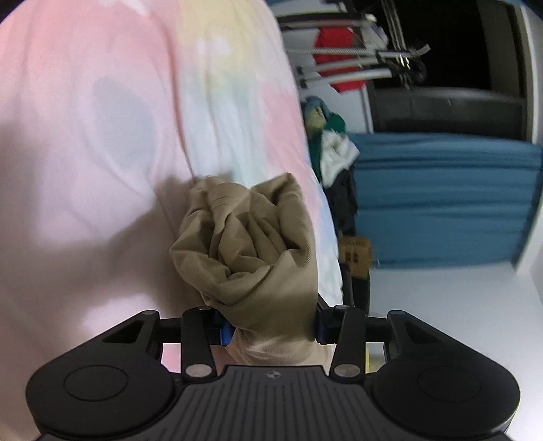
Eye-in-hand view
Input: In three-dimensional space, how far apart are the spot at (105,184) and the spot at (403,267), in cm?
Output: 249 centimetres
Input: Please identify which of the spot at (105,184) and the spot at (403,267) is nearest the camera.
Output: The spot at (105,184)
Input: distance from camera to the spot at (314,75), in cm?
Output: 110 centimetres
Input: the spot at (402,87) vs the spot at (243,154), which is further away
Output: The spot at (402,87)
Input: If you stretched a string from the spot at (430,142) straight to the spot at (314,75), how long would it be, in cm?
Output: 89 centimetres
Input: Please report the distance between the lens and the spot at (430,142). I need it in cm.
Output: 137 centimetres
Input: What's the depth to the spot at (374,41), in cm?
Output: 151 centimetres
